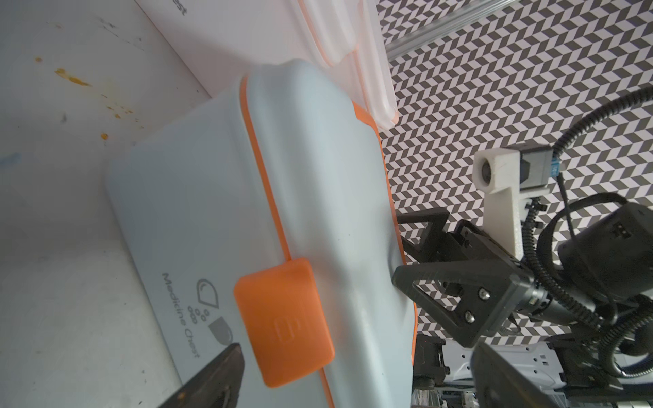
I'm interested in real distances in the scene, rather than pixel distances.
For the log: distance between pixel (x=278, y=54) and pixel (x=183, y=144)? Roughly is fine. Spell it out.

Five inches.

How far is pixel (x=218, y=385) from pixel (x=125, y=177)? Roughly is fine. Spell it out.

Five inches.

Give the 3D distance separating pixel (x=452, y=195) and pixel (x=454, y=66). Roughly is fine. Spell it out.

Fourteen inches.

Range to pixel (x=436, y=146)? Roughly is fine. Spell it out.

Twenty-eight inches.

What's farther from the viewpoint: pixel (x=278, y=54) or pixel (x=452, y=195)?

Pixel (x=452, y=195).

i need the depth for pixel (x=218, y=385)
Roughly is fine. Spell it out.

Three inches.

